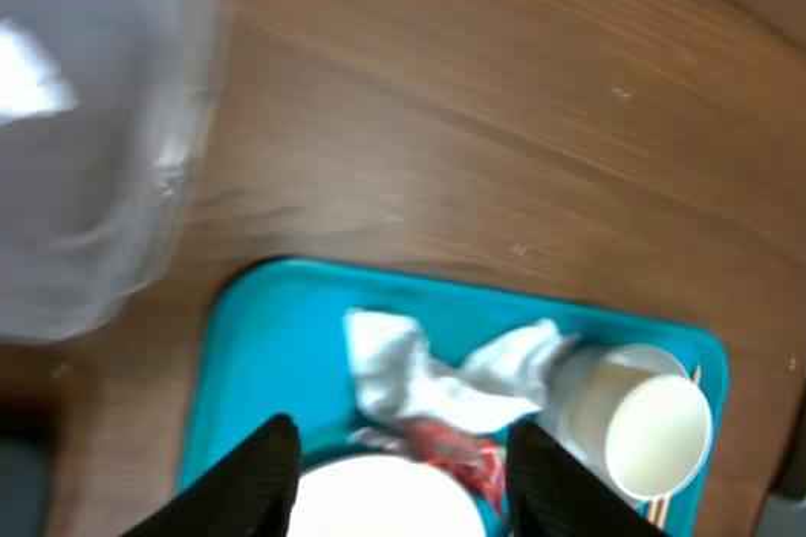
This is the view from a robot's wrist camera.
left or right of the gripper, the teal tray near (276, 363)?
left
Tell me the sideways distance I'd have to cover to line up with the white napkin near (481, 397). Answer in inches. Roughly is fine.
right: 2 in
How far does the white napkin near (481, 397) lie from the point of view of this shot, in inches? Roughly is fine.
12 in
What advance is still needed to bring the fingertips level with the teal tray near (276, 363), in inches? Roughly is fine.
7 in
